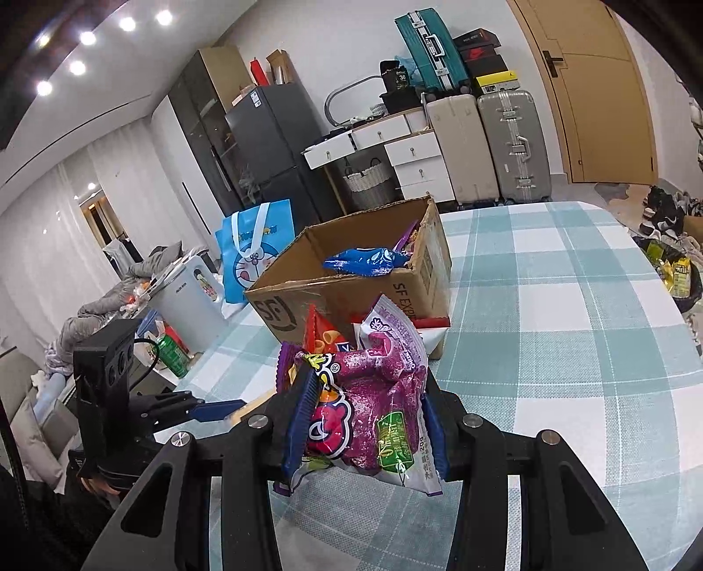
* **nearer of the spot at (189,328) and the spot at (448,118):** The spot at (189,328).
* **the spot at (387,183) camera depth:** 2.15 m.
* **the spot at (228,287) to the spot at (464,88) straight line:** 1.85 m.
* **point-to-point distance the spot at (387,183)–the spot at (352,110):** 0.98 m.
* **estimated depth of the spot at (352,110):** 2.22 m.
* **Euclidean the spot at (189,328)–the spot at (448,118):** 1.84 m.
